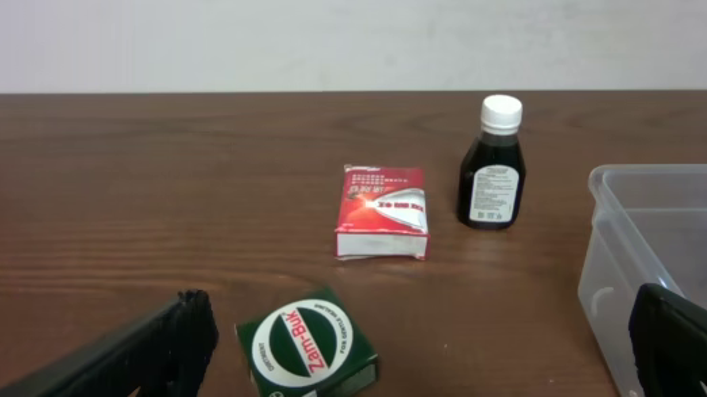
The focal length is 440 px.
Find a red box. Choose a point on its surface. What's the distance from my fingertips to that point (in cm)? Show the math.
Where the fingertips would meet: at (407, 309), depth ~ 9.5 cm
Red box: at (383, 206), depth ~ 34.4 cm
Forward = object depth - fingertip depth = 34.4 - 9.5 = 24.9 cm
Right of the fingertips ~ -2.1 cm
Down from the fingertips ~ 0.7 cm
Total distance = sqrt(forward**2 + right**2 + down**2) = sqrt(24.9**2 + (-2.1)**2 + 0.7**2) = 25.0 cm
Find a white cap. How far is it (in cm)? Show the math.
Position in the image: (500, 106)
Opposite edges: (481, 115), (520, 115)
Apparent size = 520 - 481 = 39 px
True size ~ 2.9 cm
Distance from the camera = focal length * true size / apparent size = 440 * 2.9 / 39 = 32.7 cm
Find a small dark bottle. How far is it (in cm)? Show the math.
Position in the image: (492, 167)
Opposite edges: (488, 228), (499, 95)
Apparent size = sqrt((499 - 488)**2 + (228 - 95)**2) = 133 px
True size ~ 11.2 cm
Distance from the camera = focal length * true size / apparent size = 440 * 11.2 / 133 = 37.1 cm
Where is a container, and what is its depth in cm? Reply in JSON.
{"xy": [687, 216], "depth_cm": 28.6}
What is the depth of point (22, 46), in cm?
53.9
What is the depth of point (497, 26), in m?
0.578
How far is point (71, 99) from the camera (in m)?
0.560
